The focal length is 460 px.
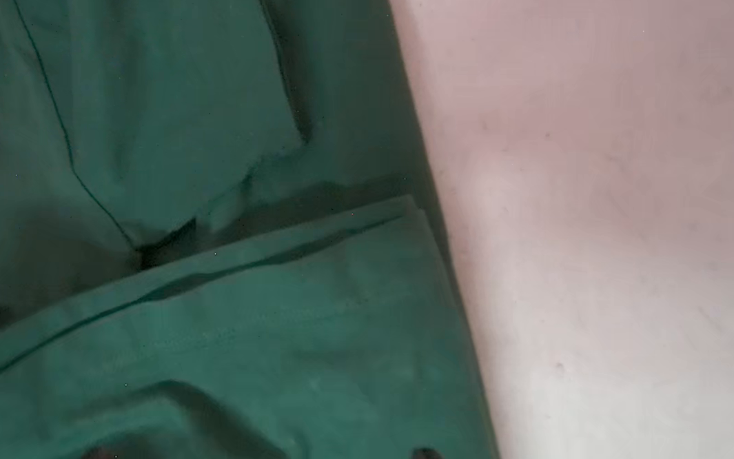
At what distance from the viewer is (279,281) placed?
160 millimetres

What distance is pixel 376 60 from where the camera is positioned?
163 mm

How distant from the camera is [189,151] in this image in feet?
0.59

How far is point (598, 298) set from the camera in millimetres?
161

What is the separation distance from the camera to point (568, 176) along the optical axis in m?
0.16

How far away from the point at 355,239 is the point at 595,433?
3.47 inches

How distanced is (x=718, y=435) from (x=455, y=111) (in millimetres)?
111

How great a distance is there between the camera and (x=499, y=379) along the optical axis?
167 mm

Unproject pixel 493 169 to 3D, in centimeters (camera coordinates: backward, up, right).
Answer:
(-16.7, 1.9, 3.9)

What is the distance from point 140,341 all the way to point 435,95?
0.456 ft

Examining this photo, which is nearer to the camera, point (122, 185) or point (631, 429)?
point (631, 429)

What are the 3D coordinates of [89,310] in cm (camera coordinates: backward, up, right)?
(-16.6, -3.1, -11.1)

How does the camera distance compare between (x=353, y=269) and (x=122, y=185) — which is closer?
(x=353, y=269)

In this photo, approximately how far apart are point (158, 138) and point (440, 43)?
117mm

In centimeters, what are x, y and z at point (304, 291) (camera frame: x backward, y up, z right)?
(-16.0, -2.0, -2.3)

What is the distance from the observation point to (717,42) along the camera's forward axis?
0.502ft

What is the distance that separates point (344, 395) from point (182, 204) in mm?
94

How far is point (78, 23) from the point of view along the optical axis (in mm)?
177

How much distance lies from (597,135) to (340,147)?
0.08 m

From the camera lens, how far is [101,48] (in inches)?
7.07

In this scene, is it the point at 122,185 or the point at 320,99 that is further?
the point at 122,185
